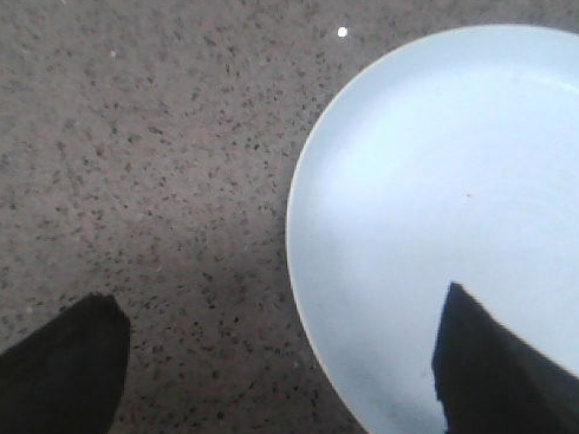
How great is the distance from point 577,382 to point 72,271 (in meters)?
0.178

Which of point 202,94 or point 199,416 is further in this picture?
point 202,94

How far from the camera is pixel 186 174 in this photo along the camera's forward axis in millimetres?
230

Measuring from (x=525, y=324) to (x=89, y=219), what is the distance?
0.550 ft

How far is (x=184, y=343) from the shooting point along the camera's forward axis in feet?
0.682

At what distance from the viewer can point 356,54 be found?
25.5 centimetres

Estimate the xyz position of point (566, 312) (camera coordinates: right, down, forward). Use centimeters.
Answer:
(10.3, 3.5, 21.8)

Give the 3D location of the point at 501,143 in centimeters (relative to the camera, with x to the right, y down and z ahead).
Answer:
(8.8, -3.0, 24.2)

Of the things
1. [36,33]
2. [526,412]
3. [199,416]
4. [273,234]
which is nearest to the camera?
[526,412]

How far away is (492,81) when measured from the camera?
248 mm

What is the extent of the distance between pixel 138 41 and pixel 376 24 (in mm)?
106

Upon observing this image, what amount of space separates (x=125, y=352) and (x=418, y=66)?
0.175 m

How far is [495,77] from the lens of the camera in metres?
0.248

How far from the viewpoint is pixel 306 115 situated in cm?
24.3

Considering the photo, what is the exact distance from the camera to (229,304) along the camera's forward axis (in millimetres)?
214

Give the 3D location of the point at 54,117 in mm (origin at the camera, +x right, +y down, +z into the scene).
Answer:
(-96, -40, 235)

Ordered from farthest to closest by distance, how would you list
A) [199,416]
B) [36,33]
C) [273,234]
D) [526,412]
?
[36,33]
[273,234]
[199,416]
[526,412]

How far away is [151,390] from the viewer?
201 millimetres

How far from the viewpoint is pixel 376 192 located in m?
0.232

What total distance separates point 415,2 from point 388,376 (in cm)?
16.8

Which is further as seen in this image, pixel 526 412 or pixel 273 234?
pixel 273 234

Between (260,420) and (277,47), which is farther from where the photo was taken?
(277,47)
